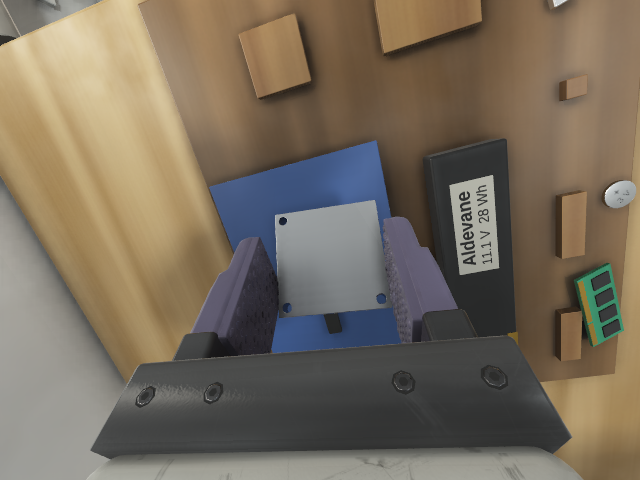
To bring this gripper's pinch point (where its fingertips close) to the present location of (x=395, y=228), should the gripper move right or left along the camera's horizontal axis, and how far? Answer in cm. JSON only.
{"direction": "right", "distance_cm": 2.7}

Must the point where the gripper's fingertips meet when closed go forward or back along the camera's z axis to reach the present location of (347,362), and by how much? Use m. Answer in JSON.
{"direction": "back", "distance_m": 0.069}

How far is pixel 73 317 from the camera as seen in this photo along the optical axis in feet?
0.92

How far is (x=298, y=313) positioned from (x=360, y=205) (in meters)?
0.07

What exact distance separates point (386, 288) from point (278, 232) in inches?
2.52

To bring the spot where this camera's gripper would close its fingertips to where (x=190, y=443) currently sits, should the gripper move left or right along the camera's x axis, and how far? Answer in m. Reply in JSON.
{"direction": "left", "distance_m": 0.030}

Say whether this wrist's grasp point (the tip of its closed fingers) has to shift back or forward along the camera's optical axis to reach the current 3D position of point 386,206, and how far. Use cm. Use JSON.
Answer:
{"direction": "forward", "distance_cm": 6.6}

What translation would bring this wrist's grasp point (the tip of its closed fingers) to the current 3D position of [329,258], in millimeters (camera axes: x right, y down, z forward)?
(1, 1, 7)

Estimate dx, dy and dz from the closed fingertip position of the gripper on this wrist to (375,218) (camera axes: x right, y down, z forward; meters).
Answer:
(0.026, -0.020, 0.008)

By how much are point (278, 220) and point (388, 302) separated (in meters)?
0.07

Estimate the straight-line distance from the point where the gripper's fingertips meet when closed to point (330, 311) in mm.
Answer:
26

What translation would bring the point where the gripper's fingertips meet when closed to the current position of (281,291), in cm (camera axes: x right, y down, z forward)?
(-2.3, 1.8, 0.6)

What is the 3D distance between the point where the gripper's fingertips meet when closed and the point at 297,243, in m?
0.02

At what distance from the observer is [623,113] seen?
0.18 meters

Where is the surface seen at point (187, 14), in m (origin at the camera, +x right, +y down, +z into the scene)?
(-0.091, -0.154, 0.182)

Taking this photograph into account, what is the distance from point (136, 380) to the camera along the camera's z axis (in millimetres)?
69

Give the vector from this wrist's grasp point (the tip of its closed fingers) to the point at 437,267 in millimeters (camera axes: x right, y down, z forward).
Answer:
(35, 0, -43)

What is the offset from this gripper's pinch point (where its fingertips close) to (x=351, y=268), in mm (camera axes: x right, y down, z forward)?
(12, 5, 3)

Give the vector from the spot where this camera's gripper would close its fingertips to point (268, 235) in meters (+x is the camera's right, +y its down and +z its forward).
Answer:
(-0.045, -0.013, 0.083)

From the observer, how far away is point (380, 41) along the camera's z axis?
6.94 inches
